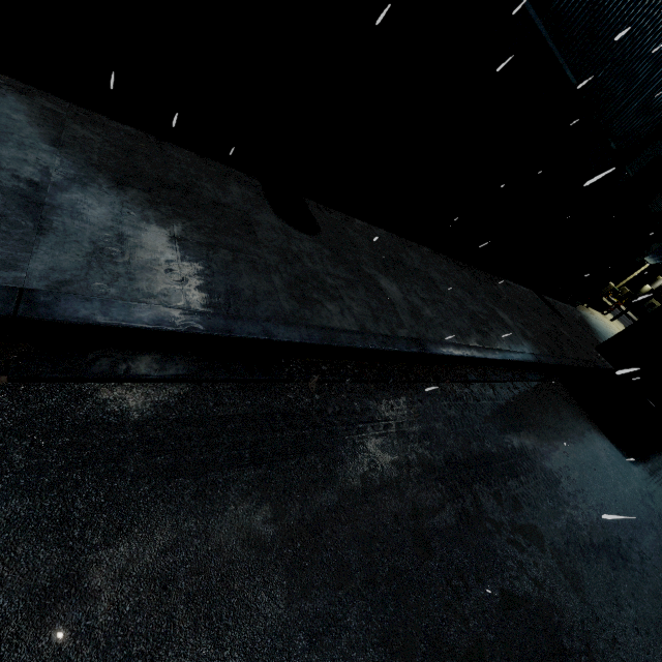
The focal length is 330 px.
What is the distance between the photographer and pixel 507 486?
4816 millimetres

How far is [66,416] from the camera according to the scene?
2498 millimetres

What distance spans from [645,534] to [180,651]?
8045mm

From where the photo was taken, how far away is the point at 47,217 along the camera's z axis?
3295 mm

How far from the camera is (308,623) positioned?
8.01 feet

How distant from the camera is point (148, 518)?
2.35 metres

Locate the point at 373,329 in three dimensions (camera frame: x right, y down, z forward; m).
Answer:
(0.68, -0.02, 5.24)

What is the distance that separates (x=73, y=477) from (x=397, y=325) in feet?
15.4

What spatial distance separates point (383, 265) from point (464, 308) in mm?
2585

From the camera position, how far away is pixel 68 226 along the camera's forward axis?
337cm

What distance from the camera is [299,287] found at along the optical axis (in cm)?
491

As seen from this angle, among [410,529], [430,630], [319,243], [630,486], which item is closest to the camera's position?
[430,630]

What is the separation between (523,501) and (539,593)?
120 centimetres

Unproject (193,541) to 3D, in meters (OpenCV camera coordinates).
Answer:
(-0.99, 1.53, 2.40)

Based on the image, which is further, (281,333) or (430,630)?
(281,333)

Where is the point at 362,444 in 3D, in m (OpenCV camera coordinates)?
(0.37, 1.33, 3.88)

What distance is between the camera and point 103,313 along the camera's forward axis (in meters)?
2.90

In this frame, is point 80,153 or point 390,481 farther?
point 80,153

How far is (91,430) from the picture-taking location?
2.52m

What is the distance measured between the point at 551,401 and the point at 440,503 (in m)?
5.74

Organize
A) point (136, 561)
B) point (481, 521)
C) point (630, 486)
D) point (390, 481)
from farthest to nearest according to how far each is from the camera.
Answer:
point (630, 486) > point (481, 521) > point (390, 481) > point (136, 561)

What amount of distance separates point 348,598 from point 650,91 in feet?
45.1

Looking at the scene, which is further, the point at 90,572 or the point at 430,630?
the point at 430,630
